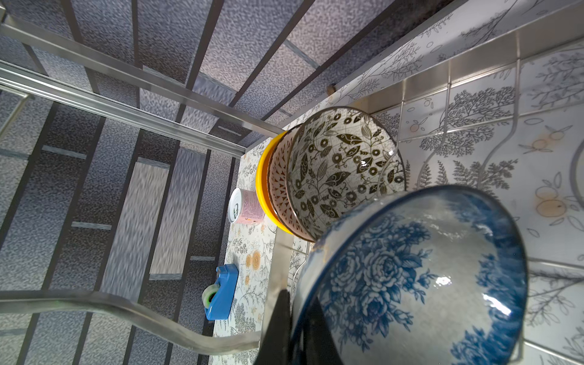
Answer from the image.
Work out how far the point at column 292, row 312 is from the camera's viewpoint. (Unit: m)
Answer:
About 0.075m.
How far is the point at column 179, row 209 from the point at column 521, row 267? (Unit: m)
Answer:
That's roughly 0.692m.
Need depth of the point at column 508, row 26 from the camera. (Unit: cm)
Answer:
Roughly 17.7cm.
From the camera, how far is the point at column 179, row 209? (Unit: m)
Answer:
It's about 0.617m away.
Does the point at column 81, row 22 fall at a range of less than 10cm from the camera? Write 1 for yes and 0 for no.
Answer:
0
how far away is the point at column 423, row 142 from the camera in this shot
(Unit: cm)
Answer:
Approximately 21.5cm.
